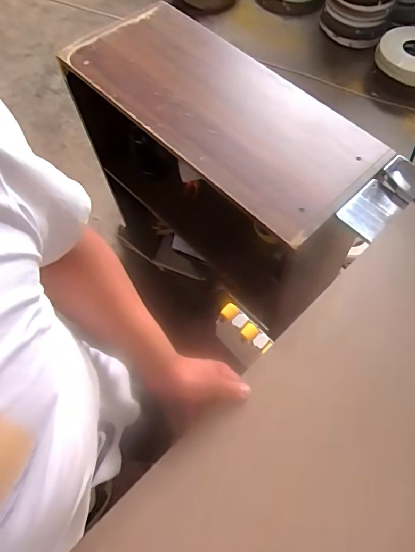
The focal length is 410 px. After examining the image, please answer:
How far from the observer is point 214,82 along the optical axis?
990 mm

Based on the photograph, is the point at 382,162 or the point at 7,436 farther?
the point at 382,162

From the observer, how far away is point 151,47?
40.25 inches

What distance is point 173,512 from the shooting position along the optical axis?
0.598 meters

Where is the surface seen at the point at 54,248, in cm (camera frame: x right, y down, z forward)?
(-13.6, -2.7, 39.2)

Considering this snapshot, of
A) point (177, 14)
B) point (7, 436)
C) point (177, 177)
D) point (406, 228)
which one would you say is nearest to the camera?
point (7, 436)

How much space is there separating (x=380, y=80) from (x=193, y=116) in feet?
5.915

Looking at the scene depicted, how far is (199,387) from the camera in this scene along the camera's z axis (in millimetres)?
622

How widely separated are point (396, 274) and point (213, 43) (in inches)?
29.03

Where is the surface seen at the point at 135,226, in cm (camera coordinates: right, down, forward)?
(-28.0, -20.3, 167.2)

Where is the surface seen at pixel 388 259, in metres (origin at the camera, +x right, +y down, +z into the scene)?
(0.351, -0.033, 0.757)

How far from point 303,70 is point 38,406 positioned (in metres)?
2.626

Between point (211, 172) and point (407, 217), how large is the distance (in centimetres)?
41.1

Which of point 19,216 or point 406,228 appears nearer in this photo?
point 19,216

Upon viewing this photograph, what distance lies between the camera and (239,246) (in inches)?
50.71

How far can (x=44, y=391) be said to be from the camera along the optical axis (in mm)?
327

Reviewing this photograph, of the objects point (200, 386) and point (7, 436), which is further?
point (200, 386)

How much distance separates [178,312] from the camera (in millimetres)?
1654

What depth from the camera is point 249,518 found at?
0.576m

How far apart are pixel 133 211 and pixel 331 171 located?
0.974 m

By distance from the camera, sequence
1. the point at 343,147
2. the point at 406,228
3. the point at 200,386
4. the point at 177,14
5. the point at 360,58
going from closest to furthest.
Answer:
the point at 200,386 < the point at 406,228 < the point at 343,147 < the point at 177,14 < the point at 360,58

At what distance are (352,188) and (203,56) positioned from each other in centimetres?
51.7

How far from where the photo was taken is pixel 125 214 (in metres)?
1.657
